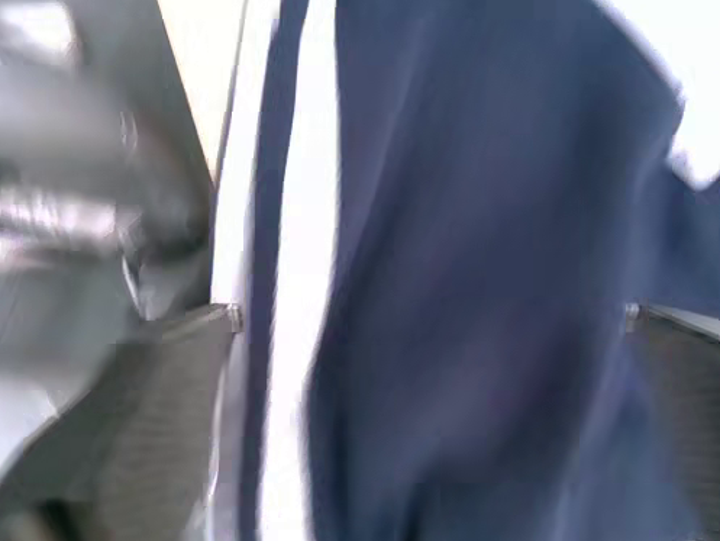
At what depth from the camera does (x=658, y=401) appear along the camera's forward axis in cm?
9.2

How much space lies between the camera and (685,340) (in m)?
0.082

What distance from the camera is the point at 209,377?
92 millimetres

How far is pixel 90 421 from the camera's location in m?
0.065

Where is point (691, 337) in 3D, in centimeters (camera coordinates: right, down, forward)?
(4.8, 1.0, 8.1)

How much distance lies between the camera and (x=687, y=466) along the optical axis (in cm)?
8.3

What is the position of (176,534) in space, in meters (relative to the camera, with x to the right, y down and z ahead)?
(-0.025, 0.036, 0.079)

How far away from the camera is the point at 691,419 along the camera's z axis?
0.081 metres

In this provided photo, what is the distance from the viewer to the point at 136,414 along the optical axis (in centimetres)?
6.6

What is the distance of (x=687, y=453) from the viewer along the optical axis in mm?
83

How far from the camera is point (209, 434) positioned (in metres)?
0.093
